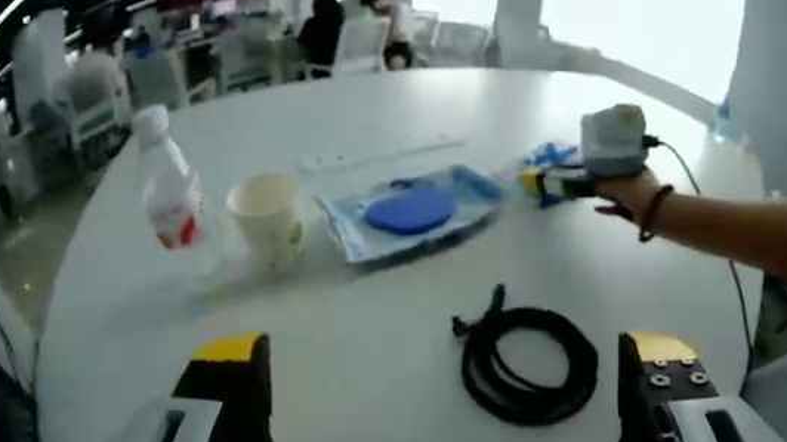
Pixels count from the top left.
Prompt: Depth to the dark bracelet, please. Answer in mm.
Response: About 277 millimeters.

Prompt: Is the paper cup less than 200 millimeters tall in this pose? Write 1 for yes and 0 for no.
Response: 1

